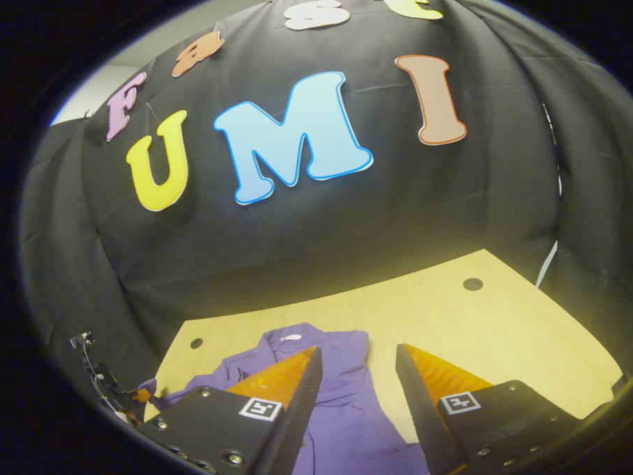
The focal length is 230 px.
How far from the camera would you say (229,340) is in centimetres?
58.0

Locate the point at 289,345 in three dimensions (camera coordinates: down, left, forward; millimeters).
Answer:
(296, 75, 492)

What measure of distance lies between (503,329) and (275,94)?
0.817m

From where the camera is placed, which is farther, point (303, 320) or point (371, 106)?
point (303, 320)

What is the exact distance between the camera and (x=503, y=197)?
0.507 metres

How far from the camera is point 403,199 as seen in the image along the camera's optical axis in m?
0.551

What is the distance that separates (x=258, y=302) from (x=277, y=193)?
407 mm

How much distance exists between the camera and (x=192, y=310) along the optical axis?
0.764m

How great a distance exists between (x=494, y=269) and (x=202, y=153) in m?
0.925

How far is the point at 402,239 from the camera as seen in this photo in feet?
1.973

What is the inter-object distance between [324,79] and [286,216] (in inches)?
16.13

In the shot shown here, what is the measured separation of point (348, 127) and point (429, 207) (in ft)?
1.062

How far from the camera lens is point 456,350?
0.329 meters

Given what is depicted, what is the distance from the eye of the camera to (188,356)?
1.755 feet

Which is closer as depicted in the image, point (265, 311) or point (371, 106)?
point (371, 106)

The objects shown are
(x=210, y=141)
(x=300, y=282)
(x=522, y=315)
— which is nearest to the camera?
(x=522, y=315)

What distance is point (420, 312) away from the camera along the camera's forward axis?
1.582 ft

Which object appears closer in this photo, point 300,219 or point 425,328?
point 425,328

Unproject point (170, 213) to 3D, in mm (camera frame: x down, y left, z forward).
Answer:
(-90, 471, 611)

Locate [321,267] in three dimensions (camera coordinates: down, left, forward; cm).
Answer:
(9.6, -1.2, 63.7)

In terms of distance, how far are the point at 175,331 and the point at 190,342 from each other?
0.350m

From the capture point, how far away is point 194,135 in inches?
20.38

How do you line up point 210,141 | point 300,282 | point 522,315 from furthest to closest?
point 300,282
point 210,141
point 522,315
